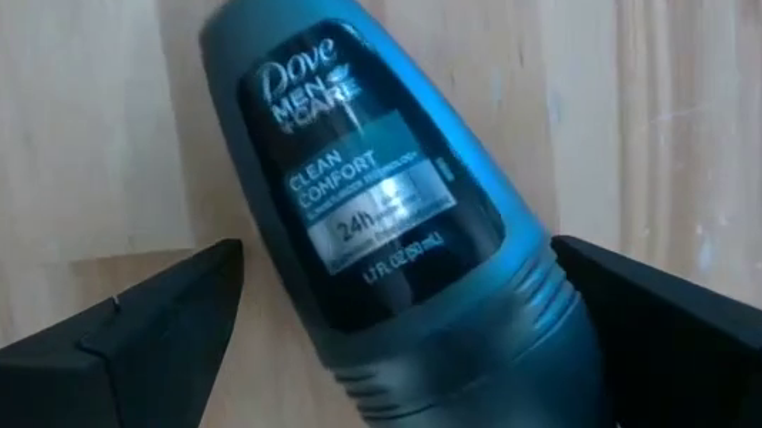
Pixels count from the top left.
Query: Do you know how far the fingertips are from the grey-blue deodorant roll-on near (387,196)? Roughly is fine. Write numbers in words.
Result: forty-four millimetres
